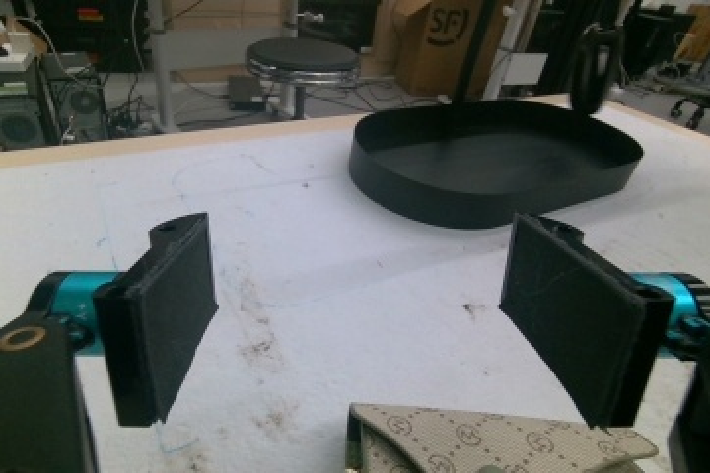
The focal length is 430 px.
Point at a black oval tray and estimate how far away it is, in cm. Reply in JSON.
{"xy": [462, 164], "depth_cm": 39.6}
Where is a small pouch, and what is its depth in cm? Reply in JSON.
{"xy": [403, 438], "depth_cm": 14.0}
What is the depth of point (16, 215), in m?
0.273
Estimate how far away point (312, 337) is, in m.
0.215
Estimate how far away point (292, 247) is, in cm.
27.2
